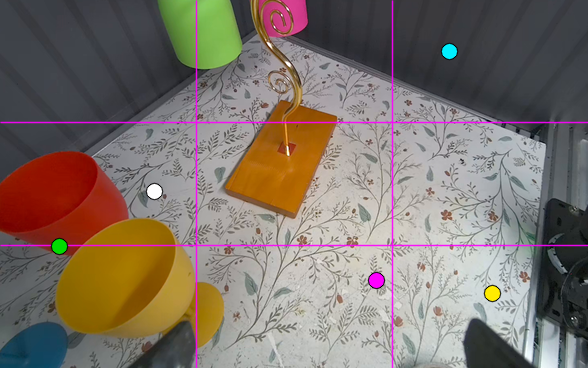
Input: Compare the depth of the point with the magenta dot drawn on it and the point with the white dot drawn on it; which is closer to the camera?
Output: The point with the magenta dot drawn on it
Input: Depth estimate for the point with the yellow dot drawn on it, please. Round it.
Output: 35 cm
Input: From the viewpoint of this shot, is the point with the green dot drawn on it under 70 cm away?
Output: Yes
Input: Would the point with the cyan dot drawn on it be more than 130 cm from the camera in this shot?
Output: No
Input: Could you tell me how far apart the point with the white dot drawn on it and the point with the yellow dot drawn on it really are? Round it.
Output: 53 cm
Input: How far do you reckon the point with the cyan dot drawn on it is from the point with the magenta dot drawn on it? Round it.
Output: 49 cm
